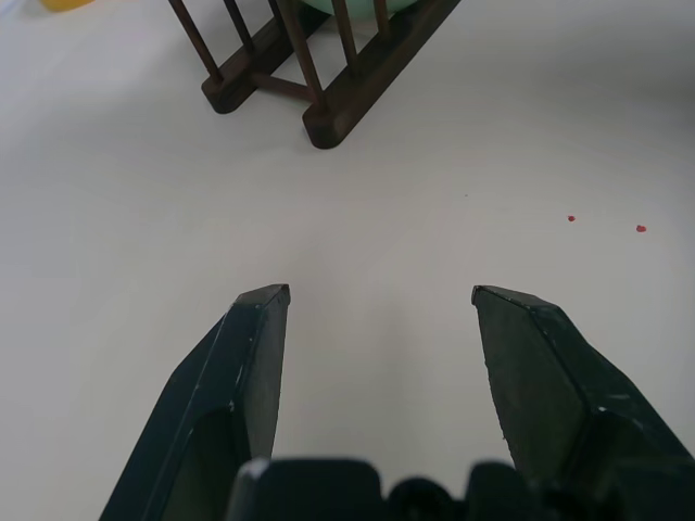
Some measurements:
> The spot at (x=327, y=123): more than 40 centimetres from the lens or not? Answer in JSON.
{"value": false}
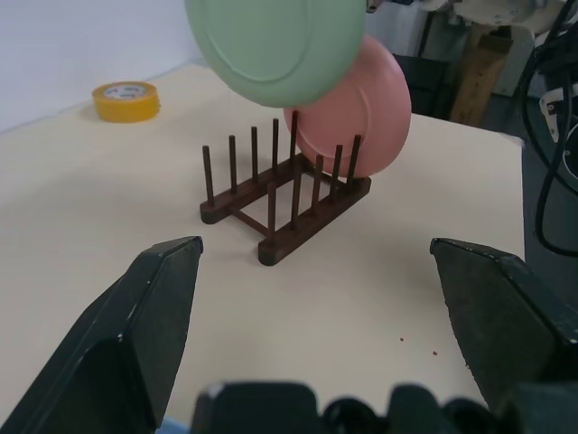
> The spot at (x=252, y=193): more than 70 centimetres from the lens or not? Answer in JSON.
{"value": false}
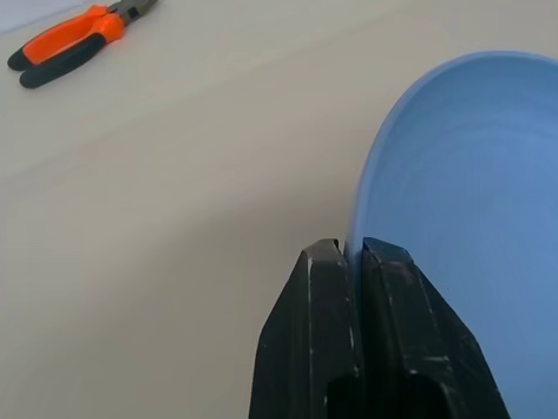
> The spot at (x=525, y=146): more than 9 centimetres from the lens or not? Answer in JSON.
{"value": true}
